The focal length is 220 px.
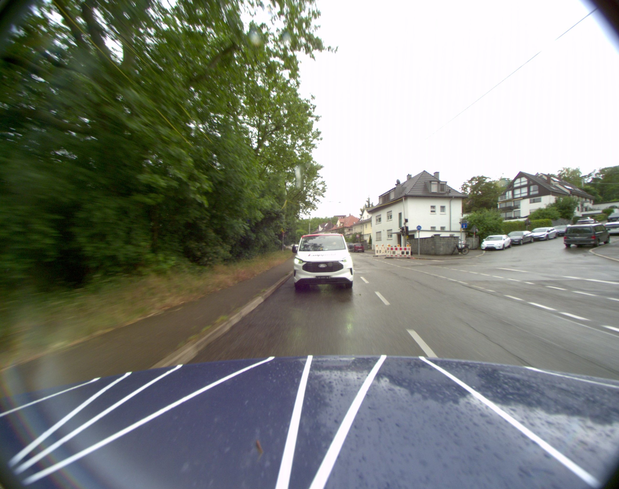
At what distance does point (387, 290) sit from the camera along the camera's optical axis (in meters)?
7.35

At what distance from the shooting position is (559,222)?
117 feet

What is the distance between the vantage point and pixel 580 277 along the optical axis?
8500mm

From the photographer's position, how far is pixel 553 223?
34803 millimetres

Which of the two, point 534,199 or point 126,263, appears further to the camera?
point 534,199

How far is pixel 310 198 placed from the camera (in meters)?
31.3

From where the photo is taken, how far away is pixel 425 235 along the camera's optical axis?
1023 inches

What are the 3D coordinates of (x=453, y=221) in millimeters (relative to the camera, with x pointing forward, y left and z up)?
(29937, -19602, 3507)

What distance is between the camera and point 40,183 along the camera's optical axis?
150 inches

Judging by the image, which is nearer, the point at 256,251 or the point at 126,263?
the point at 126,263

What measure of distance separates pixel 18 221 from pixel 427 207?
33.6 m

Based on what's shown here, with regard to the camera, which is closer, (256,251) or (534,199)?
(256,251)

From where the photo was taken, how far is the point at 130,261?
215 inches

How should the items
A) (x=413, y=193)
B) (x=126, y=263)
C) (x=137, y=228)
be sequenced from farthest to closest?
1. (x=413, y=193)
2. (x=137, y=228)
3. (x=126, y=263)

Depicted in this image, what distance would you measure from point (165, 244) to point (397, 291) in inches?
298

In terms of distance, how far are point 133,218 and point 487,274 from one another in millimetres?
13595

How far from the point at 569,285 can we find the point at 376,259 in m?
13.9

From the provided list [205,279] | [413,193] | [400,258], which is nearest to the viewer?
[205,279]

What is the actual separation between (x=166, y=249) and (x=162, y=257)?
0.93 feet

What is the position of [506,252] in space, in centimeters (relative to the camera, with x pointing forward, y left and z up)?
(2059, -1858, -49)

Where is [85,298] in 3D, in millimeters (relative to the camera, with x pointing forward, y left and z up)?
(4788, 4964, -1124)

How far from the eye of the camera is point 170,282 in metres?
6.36

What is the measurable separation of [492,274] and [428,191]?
23.0 meters
